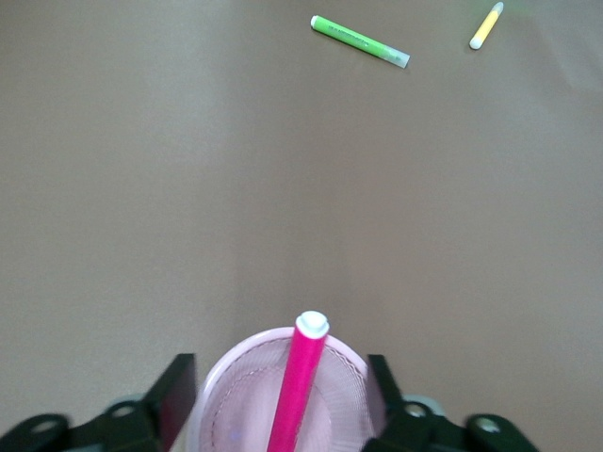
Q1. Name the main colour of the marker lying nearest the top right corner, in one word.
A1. Yellow

Q2. Need the farther of point (294,25) and the slim magenta-pink marker @ (298,386) from the camera.
A2. point (294,25)

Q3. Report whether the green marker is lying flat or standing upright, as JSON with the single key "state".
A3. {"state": "lying flat"}

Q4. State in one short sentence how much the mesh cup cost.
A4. The photo doesn't show how much the mesh cup cost.

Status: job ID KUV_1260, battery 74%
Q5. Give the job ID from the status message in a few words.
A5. Job ID KUV_1260

